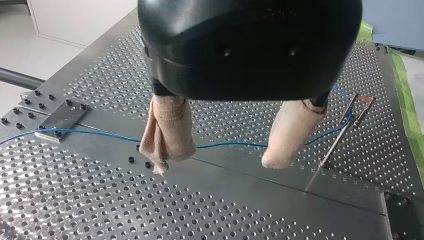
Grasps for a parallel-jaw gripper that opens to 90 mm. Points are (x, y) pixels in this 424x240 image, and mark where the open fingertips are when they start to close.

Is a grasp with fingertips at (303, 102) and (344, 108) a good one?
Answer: No

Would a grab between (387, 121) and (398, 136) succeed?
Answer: No

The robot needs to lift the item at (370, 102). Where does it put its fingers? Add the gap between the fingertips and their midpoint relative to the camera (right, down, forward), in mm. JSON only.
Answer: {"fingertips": [[335, 109], [376, 114]], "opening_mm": 70, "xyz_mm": [228, -28, 494]}

